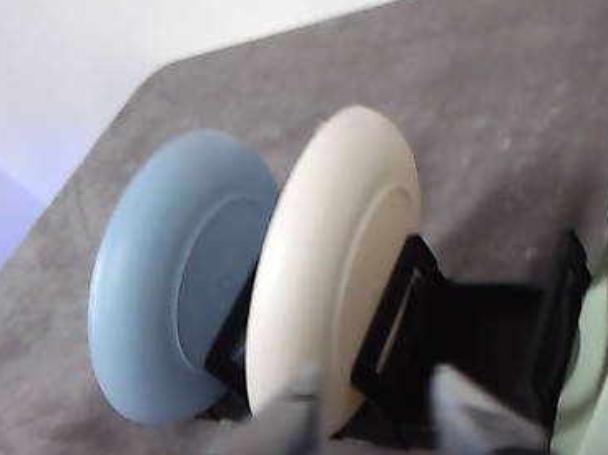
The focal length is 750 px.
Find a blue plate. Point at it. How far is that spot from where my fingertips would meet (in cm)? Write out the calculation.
Where the fingertips would meet: at (378, 389), depth ≈ 13.4 cm
Blue plate: at (186, 229), depth ≈ 47.6 cm
Forward = object depth - fingertip depth = 47.6 - 13.4 = 34.2 cm
Right of the fingertips ≈ -12.2 cm
Down from the fingertips ≈ -3.6 cm
Straight-line distance = √(forward² + right² + down²) = √(34.2² + (-12.2)² + (-3.6)²) = 36.5 cm
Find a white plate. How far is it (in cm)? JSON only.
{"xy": [349, 205], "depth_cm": 36.7}
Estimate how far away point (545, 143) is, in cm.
57.3
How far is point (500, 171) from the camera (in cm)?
58.1
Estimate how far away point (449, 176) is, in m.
0.608
